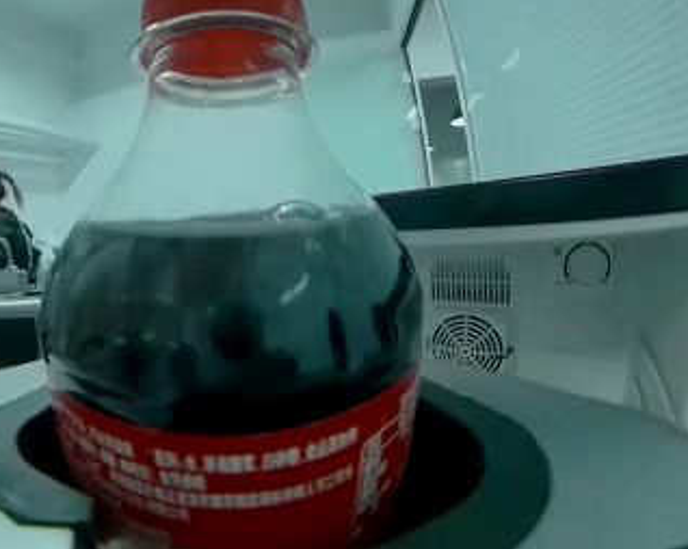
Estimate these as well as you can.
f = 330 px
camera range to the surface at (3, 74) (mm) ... 1351
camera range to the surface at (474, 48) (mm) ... 1169
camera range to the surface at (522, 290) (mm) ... 350
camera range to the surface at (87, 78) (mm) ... 2181
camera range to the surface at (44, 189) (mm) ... 2116
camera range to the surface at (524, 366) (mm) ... 364
